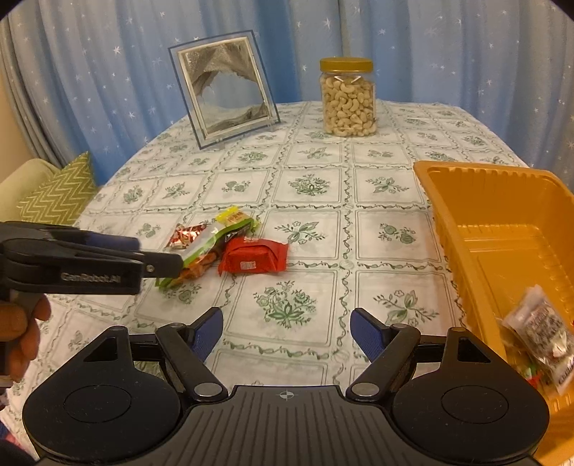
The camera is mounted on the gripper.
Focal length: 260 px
Query: I want to know how far the orange tray at column 501, row 229 is from the green cushion at column 61, row 193. Answer in a sentence.
Result: Going straight from the orange tray at column 501, row 229 to the green cushion at column 61, row 193 covers 113.8 centimeters.
Query: I want to know how far the shiny red wrapper at column 186, row 235 is from the red packet at column 255, row 257. Answer in a sentence.
Result: Going straight from the shiny red wrapper at column 186, row 235 to the red packet at column 255, row 257 covers 9.6 centimeters.
Query: I want to know how far the spot at pixel column 106, row 106 is from the spot at pixel column 252, row 293. Answer in a sentence.
Result: Going straight from the spot at pixel column 106, row 106 to the spot at pixel column 252, row 293 covers 106.1 centimeters.
Query: I want to know how far the spot at pixel column 409, row 227 is from the spot at pixel column 176, row 216. Answer in a sentence.
Result: Going straight from the spot at pixel column 409, row 227 to the spot at pixel column 176, row 216 covers 28.0 centimeters.
Query: I want to know how far the spot at pixel column 119, row 409 is from the spot at pixel column 240, row 282. Answer in a sentence.
Result: Going straight from the spot at pixel column 119, row 409 to the spot at pixel column 240, row 282 covers 19.4 centimeters.
Query: From the camera's viewpoint, is the red packet at column 255, row 257 closer in than the shiny red wrapper at column 186, row 235? Return a boolean.
Result: true
Query: Which of the spot at pixel column 409, row 227 and the green cushion at column 61, row 193 is at the front, depth-wise? Answer in a sentence.
Result: Measured from the camera, the closer of the spot at pixel column 409, row 227 and the green cushion at column 61, row 193 is the spot at pixel column 409, row 227.
Query: How far from the camera would you say the orange tray at column 501, row 229 is? Answer in a sentence.
Result: The image puts the orange tray at column 501, row 229 at a depth of 22.7 centimeters.
